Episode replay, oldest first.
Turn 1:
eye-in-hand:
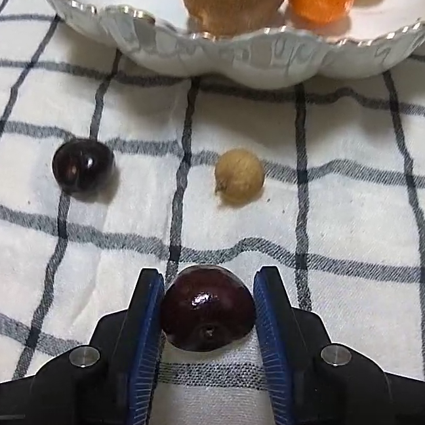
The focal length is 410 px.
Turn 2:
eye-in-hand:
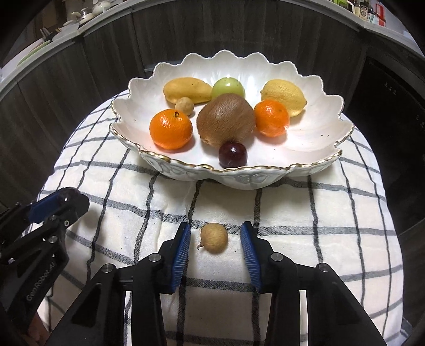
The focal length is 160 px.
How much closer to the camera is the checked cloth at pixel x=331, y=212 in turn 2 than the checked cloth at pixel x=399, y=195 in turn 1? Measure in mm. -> 45 millimeters
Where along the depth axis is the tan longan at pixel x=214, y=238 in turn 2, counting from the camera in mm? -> 120 millimeters
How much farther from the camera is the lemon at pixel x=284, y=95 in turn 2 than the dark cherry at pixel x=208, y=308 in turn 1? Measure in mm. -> 64 millimeters
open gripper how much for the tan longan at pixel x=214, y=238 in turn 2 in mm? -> 22 millimeters
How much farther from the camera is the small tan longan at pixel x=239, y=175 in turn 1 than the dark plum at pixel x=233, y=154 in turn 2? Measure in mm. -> 26 millimeters
